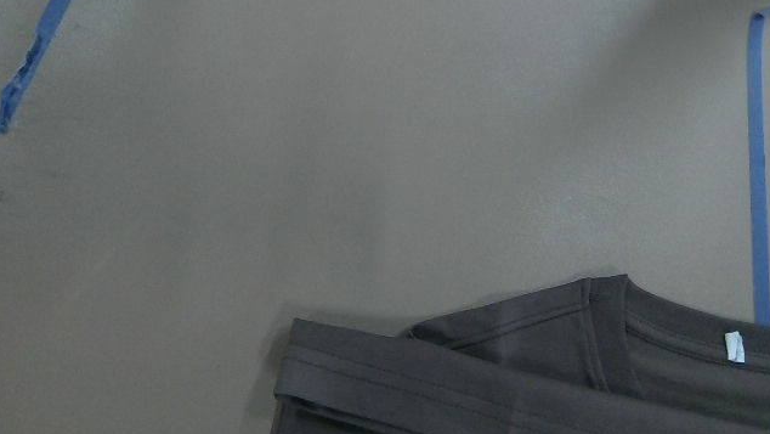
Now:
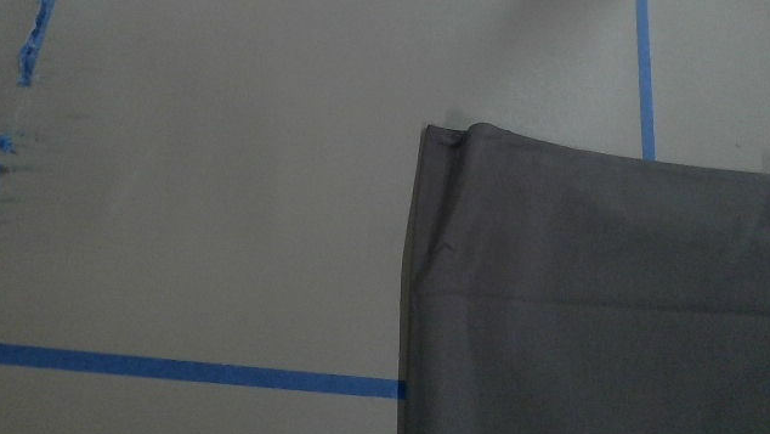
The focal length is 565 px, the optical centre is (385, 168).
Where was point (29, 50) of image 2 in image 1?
[13, 91]
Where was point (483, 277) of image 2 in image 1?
[535, 430]
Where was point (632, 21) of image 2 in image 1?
[742, 107]
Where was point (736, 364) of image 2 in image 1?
out of view
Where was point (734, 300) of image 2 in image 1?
out of view
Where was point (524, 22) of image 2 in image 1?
[607, 99]
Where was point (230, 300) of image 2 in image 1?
[202, 429]
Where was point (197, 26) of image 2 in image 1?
[212, 76]
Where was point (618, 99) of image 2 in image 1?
[722, 204]
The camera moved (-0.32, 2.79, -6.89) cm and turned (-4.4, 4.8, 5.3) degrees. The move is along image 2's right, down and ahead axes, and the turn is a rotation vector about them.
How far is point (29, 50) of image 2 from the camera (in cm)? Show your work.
In image 1: (13, 91)
Lens distortion: small
Without the rotation = (13, 91) rotated by (4.4, -4.8, -5.3) degrees = (-72, 80)
Shift in x = -72 - 29 = -101 px
Pixels from centre = -72 - 385 = -457 px
Depth = (focal length * move right - pixels from centre * move ahead) / shift = (565 * (-0.32) - (-457) * (-6.89)) / (-101) = (-180.8 - 3148.73) / (-101) = -3329.53 / (-101) = 33.0 cm
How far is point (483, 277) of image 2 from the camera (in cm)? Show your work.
In image 1: (535, 430)
Lens distortion: small
Without the rotation = (535, 430) rotated by (4.4, -4.8, -5.3) degrees = (502, 363)
Shift in y = 363 - 277 = 86 px
Pixels from centre = 363 - 168 = 195 px
Depth = (focal length * move down - pixels from centre * move ahead) / shift = (565 * 2.79 - 195 * (-6.89)) / 86 = (1576.35 - (-1343.55)) / 86 = 2919.9 / 86 = 34.0 cm
